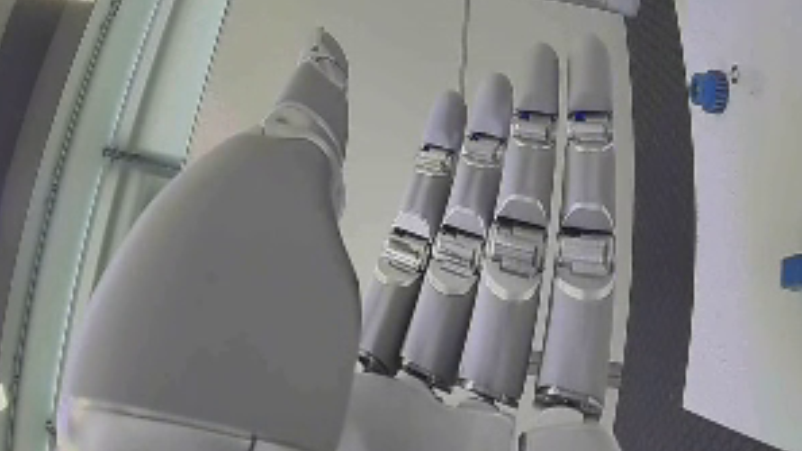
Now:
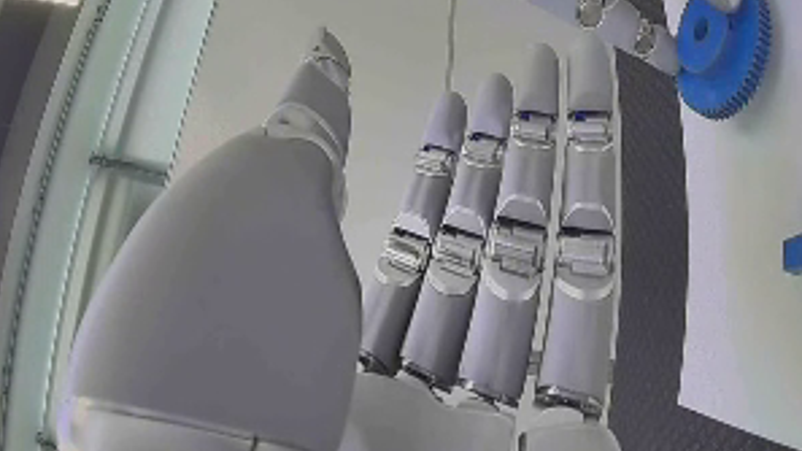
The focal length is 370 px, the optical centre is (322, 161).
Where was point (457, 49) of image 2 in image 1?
[470, 50]
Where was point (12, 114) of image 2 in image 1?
[25, 107]
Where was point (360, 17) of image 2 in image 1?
[373, 16]
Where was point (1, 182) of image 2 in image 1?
[14, 173]
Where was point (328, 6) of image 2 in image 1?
[341, 4]
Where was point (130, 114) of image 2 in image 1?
[143, 108]
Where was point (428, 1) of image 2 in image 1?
[440, 1]
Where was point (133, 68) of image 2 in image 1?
[146, 63]
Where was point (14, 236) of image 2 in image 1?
[27, 227]
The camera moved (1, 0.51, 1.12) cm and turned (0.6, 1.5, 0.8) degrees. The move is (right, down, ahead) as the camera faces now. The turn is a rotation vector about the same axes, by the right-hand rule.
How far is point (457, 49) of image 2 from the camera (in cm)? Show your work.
Same point in image 1: (470, 50)
Lens distortion: too large to triangulate
Estimated depth ≈ 114.3 cm
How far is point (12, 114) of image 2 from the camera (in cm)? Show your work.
Same point in image 1: (25, 107)
Lens distortion: too large to triangulate
Estimated depth ≈ 151.4 cm
